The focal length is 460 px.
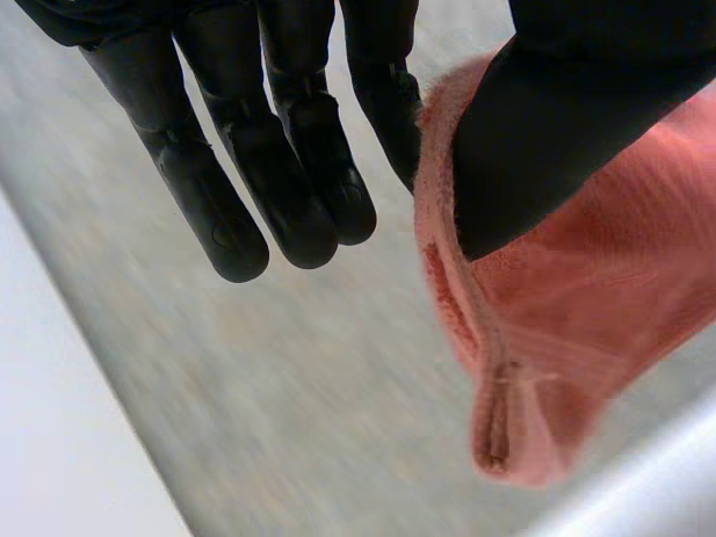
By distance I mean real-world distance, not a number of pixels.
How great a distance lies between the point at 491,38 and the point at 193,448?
0.694m

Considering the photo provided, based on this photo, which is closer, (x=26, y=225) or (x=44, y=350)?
(x=44, y=350)

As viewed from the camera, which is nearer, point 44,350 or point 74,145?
point 44,350

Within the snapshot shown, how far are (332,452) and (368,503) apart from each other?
0.245ft

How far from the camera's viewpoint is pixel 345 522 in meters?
0.548

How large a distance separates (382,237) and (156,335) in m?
0.323

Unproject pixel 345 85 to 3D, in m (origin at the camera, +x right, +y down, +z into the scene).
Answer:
(-0.018, -0.261, 0.650)

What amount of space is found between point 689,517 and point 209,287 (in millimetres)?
571

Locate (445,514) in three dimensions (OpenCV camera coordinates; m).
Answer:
(0.106, 0.300, 0.547)

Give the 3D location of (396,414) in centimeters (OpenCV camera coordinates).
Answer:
(4.8, 18.4, 56.9)

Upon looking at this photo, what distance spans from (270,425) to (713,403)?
0.544 metres

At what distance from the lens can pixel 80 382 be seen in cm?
53.6

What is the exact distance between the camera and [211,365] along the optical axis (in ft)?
1.920

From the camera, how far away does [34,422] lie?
466mm

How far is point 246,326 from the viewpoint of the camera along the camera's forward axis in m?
0.593

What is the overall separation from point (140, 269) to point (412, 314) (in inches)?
14.41

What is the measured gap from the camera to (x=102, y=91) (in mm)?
658

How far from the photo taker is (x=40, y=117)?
2.139 feet

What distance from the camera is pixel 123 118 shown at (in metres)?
0.649

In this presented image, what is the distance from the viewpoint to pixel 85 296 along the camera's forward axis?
0.605 metres
